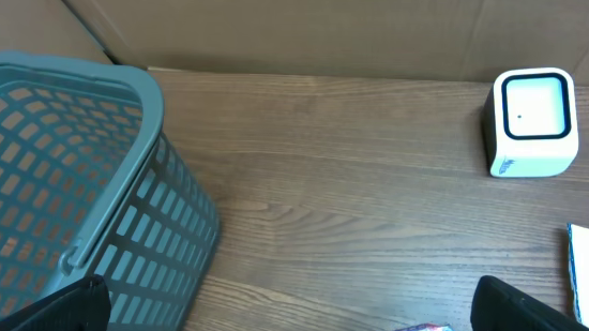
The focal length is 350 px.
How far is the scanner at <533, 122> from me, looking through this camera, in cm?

I'd say 43.9 centimeters.

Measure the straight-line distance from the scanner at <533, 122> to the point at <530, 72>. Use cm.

Roughly 6.6 centimeters.

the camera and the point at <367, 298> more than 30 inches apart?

No

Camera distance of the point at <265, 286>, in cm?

48.2 centimeters or so.

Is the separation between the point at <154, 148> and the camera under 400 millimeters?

Yes

